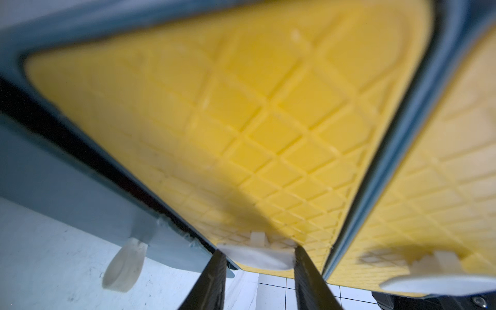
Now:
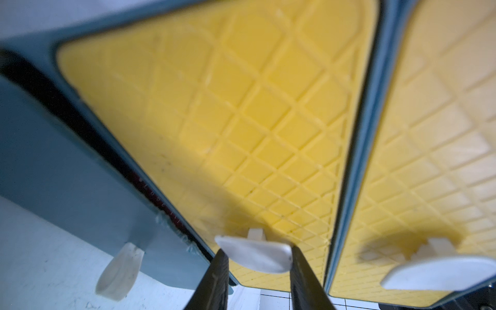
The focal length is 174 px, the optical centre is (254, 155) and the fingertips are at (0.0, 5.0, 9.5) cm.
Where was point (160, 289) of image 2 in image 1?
[165, 268]
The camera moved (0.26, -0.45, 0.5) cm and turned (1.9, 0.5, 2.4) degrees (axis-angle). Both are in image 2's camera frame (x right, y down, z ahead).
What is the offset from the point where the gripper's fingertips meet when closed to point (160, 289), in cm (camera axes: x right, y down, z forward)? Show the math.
In image 1: (165, 268)
Lens distortion: small
Corrected for the turn = (165, 268) rotated by (-1.9, -0.5, -2.4) degrees = (166, 281)
Shift in y = 281 - 289 = -8 px, too small to triangulate
Depth by eye ≈ 16.8 cm
Right of the camera ≈ -9.1 cm
Down from the camera ≈ 12.1 cm
Offset = (right, down, depth) - fingertips = (-9.1, 12.1, 16.8) - (0.0, 5.0, 9.5) = (-9.1, 7.1, 7.3) cm
Would the fingertips close on that exact spot? no
